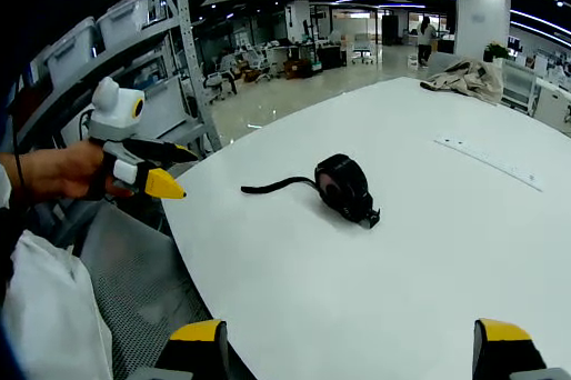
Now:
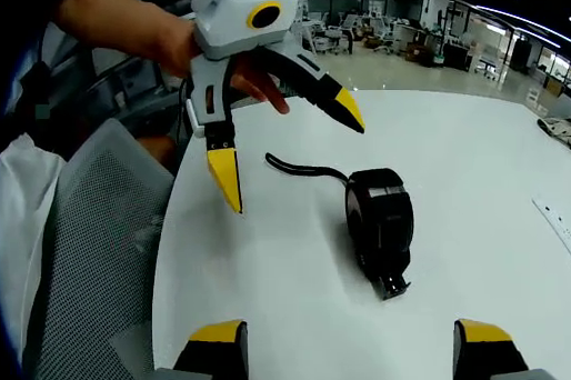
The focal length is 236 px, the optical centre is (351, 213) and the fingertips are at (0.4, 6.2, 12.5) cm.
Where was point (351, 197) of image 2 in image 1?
[323, 178]
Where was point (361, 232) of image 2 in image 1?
[339, 194]
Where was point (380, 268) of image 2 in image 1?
[358, 212]
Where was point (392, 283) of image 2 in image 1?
[370, 216]
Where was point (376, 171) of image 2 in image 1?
[331, 157]
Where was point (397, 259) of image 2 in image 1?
[365, 202]
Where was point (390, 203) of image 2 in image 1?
[348, 169]
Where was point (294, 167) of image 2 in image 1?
[267, 187]
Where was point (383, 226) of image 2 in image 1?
[351, 183]
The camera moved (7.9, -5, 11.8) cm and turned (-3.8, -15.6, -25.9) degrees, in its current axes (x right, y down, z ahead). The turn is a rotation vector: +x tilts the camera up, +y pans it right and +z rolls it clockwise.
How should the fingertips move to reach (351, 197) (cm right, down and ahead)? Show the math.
Match in image 1: (323, 178)
Lens distortion: small
Corrected for the turn = (323, 178) rotated by (3.8, 15.6, 25.9) degrees = (408, 167)
Parallax in x = 408 - 351 = 57 px
Pixels from centre = 408 - 351 = 57 px
Depth = (focal length * move right - pixels from centre * move ahead) / parallax = (236 * 7.9 - 57 * 11.8) / 57 = (1864.4 - 672.6) / 57 = 1191.8 / 57 = 20.9 cm
Right of the camera = (x - centre x) * depth / focal length = (351 - 351) * 20.9 / 236 = 0.0 cm
Down from the camera = (y - centre y) * depth / focal length = (197 - 213) * 20.9 / 236 = -1.4 cm
Offset = (right, down, depth) - fingertips = (0.0, -1.4, 20.9) - (0.4, 6.2, 12.5) = (-0.4, -7.6, 8.4) cm
Would the fingertips close on that exact spot? no
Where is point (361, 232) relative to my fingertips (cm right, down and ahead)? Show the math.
Match in image 1: (339, 194)
Lens distortion: small
Corrected for the turn = (339, 194) rotated by (3.8, 15.6, 25.9) degrees = (416, 189)
Parallax in x = 416 - 361 = 55 px
Pixels from centre = 416 - 351 = 65 px
Depth = (focal length * move right - pixels from centre * move ahead) / parallax = (236 * 7.9 - 65 * 11.8) / 55 = (1864.4 - 767) / 55 = 1097.4 / 55 = 20.0 cm
Right of the camera = (x - centre x) * depth / focal length = (361 - 351) * 20.0 / 236 = 0.8 cm
Down from the camera = (y - centre y) * depth / focal length = (232 - 213) * 20.0 / 236 = 1.6 cm
Offset = (right, down, depth) - fingertips = (0.8, 1.6, 20.0) - (0.4, 6.2, 12.5) = (0.4, -4.6, 7.5) cm
Would the fingertips close on that exact spot? no
